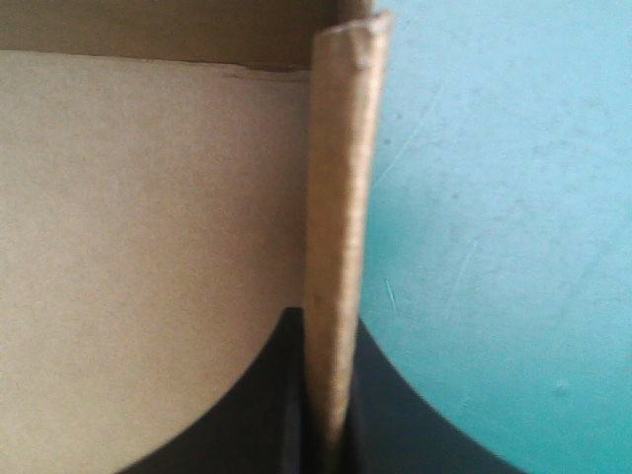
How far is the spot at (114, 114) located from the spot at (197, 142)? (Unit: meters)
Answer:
0.029
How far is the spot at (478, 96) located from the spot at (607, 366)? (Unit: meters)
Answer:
0.115
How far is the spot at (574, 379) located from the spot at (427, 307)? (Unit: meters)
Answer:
0.064
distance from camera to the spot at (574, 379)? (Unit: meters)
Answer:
0.188
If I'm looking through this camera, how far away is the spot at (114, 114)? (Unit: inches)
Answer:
6.5
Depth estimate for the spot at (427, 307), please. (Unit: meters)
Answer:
0.182
